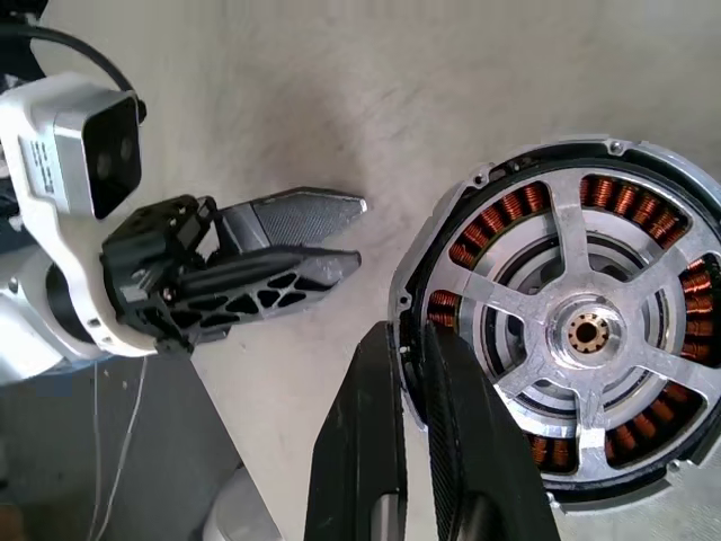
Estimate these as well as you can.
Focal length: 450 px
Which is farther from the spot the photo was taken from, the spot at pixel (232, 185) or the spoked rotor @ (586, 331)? the spot at pixel (232, 185)
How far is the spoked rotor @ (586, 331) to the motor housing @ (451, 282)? ~30 millimeters
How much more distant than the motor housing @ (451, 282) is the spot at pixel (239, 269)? ~57 millimeters
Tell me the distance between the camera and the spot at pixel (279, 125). ~238 millimeters
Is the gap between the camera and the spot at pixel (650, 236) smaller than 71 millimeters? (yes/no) no
